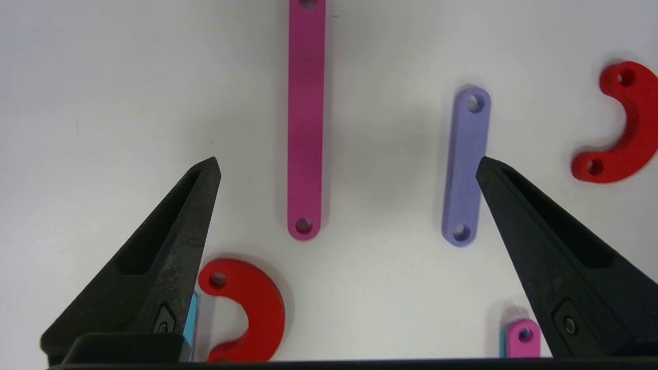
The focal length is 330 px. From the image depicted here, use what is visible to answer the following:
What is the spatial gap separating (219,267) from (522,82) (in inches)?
7.72

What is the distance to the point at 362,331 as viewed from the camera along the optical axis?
0.652ft

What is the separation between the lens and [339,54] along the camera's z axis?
0.175 m

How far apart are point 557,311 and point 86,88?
8.41 inches

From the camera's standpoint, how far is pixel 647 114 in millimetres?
187

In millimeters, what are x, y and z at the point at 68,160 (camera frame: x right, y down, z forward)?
(-134, -12, 171)

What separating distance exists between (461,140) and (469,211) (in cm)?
4.0

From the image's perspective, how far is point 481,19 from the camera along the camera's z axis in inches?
7.06

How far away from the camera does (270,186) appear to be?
181mm

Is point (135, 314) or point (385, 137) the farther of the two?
point (385, 137)

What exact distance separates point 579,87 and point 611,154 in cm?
4.3

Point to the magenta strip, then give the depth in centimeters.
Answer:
[305, 118], 16.9 centimeters

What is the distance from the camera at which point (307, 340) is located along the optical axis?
19.7cm

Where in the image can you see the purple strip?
(467, 164)

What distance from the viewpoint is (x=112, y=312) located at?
0.215 feet

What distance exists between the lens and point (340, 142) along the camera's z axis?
181 mm

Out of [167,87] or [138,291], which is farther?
[167,87]

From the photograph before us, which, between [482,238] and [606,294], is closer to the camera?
[606,294]

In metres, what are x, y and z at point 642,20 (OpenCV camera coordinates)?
(0.180, -0.092, 0.188)
